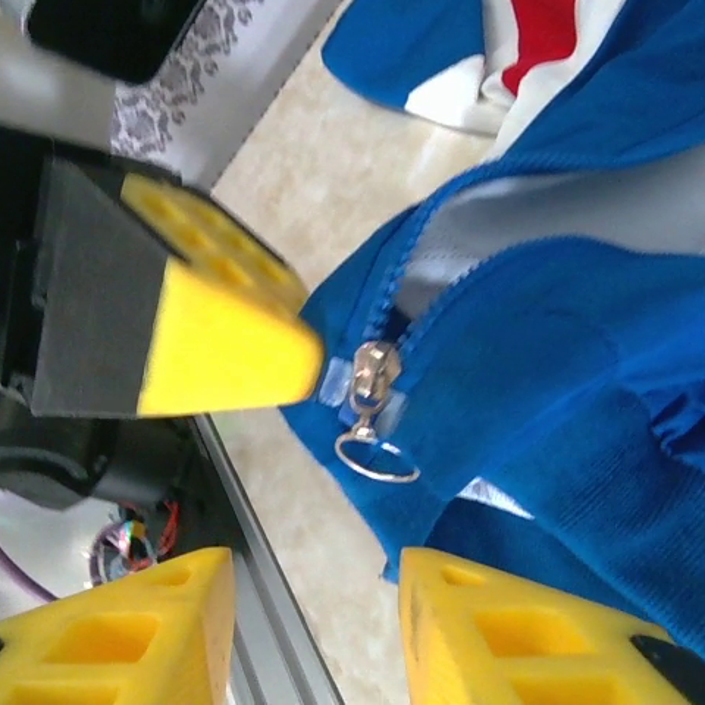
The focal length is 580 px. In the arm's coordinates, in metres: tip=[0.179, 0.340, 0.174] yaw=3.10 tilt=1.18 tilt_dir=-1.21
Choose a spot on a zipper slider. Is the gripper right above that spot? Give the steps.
Zipper slider: pixel (376, 366)
Going straight down, the gripper lands at: (653, 649)
Offset right in the picture ~ 0.006 m (measured in the arm's xy plane; from this camera angle, the point appears left of the landing spot)
Offset up in the picture ~ 0.043 m
Picture right, in the arm's axes = (cos(yaw), sin(yaw)) = (cos(3.10), sin(3.10)) = (-0.999, 0.042)
Picture up, in the arm's axes = (-sin(yaw), cos(yaw)) = (-0.042, -0.999)
Move = offset right * picture right + offset up * picture up = 0.006 * (-0.999, 0.042) + 0.043 * (-0.042, -0.999) = (-0.008, -0.043) m
Target = tip + move = (0.179, 0.340) + (-0.008, -0.043) = (0.171, 0.297) m
Length of the move = sqrt((-0.008)**2 + (-0.043)**2) = 0.044 m
Lined up (within 0.02 m)? 0.044 >= 0.02, so no
